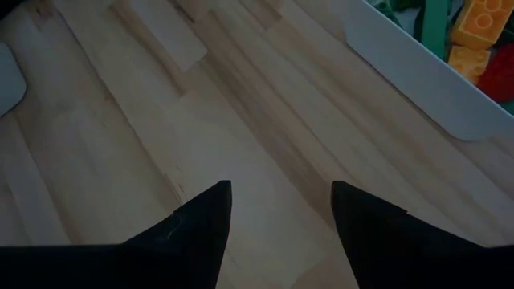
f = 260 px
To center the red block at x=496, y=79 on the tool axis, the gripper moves 19 cm right and 3 cm up.
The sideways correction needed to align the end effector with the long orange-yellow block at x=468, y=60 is 18 cm right.
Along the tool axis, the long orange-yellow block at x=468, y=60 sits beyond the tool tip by 15 cm.
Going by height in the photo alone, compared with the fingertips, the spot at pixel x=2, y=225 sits lower.
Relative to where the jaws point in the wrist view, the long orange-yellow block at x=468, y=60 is 5 cm up.
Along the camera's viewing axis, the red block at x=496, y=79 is 22 cm out.
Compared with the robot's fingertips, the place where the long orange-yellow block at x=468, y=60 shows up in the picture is higher.
